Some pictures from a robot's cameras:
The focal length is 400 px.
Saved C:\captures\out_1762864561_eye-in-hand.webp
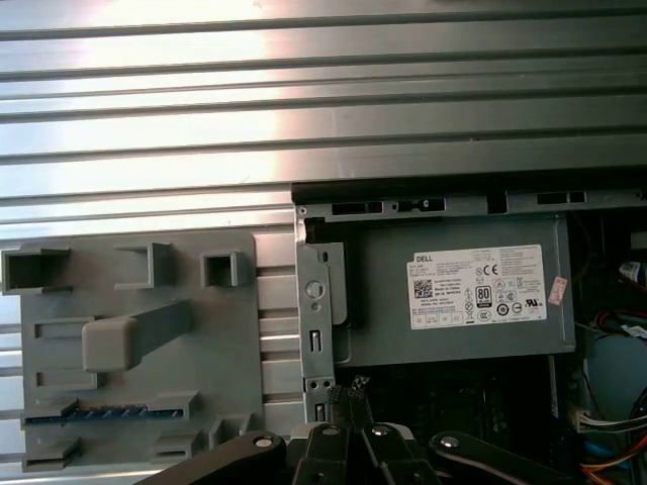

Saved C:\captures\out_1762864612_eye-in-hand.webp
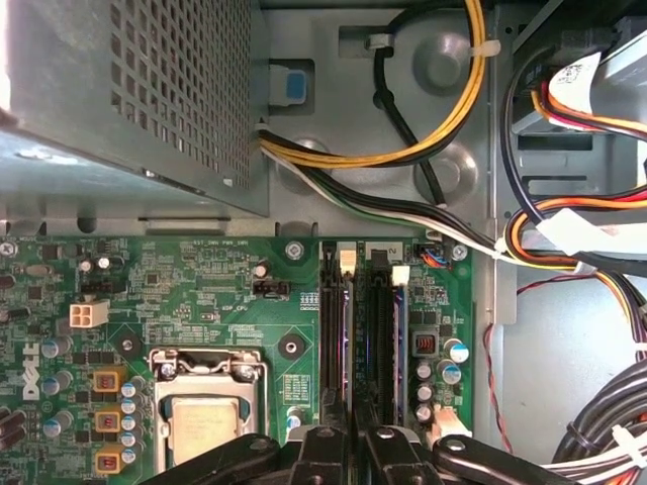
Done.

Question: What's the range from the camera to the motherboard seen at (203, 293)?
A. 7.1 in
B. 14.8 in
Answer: A

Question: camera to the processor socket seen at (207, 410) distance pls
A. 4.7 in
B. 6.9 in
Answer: B

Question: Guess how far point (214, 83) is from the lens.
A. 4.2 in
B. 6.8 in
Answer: A

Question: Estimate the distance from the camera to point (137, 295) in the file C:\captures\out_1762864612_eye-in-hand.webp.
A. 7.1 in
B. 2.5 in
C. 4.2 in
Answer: A

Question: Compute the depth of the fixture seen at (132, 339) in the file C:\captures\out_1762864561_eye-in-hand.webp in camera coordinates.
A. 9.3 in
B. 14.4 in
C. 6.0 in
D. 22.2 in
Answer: A

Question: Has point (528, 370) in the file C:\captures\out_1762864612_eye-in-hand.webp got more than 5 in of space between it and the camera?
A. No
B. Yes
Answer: B

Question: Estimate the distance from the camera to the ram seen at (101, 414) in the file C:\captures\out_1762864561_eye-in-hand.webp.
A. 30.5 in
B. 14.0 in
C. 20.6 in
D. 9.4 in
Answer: B

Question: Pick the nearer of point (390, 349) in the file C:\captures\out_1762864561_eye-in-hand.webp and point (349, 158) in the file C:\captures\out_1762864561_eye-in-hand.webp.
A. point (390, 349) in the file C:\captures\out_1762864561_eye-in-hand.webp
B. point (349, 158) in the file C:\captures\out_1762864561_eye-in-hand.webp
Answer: A

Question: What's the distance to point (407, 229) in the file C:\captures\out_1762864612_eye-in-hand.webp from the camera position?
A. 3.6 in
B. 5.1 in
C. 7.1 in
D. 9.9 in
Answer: C

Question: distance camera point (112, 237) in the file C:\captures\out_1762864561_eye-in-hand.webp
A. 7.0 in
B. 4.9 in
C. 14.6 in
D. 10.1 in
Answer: C

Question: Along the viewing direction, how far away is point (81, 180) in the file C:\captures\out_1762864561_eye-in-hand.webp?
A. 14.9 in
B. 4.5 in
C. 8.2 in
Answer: A

